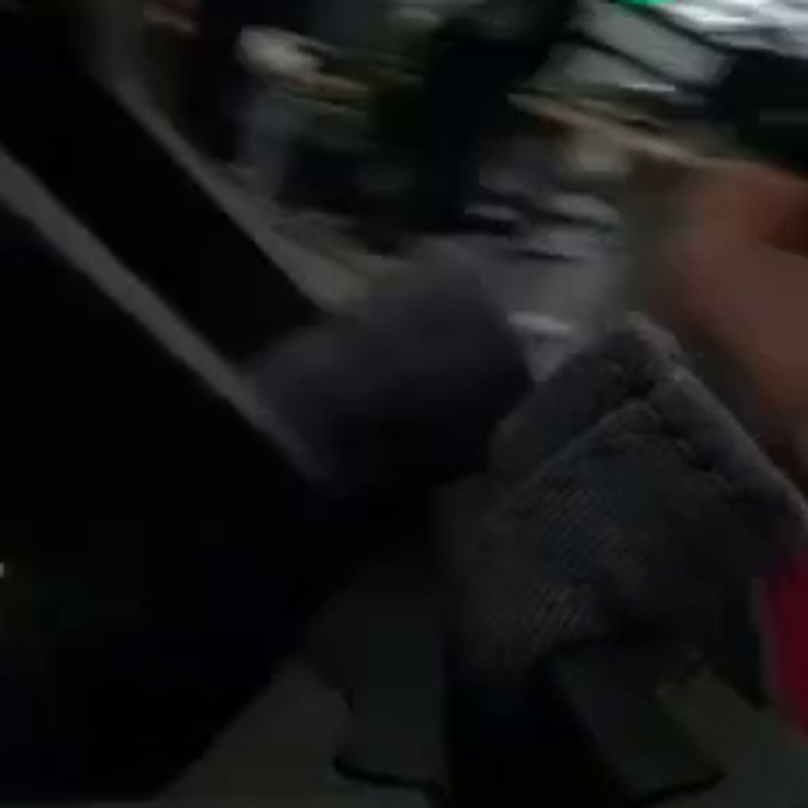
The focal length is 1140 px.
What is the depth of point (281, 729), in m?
0.066
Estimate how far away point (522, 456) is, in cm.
9.1
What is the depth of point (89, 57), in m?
0.138
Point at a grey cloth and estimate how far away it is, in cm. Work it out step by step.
Pixel: (634, 522)
Endpoints: (461, 512), (804, 507)
Size in the image = √((804 − 461)² + (512 − 507)²) = 343 px
Real size ≈ 2.7 cm
Depth = focal length × real size / size in the image = 1140 × 2.7 / 343 = 9.0 cm
